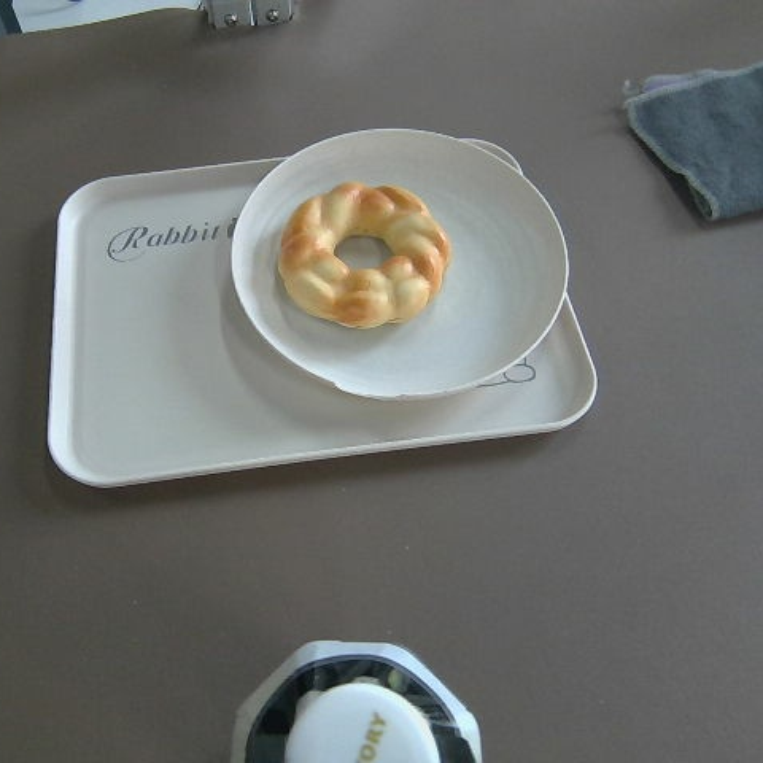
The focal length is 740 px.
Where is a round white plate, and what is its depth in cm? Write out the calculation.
Pixel: (499, 301)
Edge pixels: (232, 263), (566, 263)
Span in the image = 566 - 232 = 334 px
Actual span ~ 20.0 cm
Distance from the camera = focal length * actual span / span in the image = 740 * 20.0 / 334 = 44.3 cm
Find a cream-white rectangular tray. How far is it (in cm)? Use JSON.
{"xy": [167, 388], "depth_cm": 43.2}
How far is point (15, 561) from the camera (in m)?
0.385
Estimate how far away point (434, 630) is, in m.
0.364
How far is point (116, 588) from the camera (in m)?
0.377
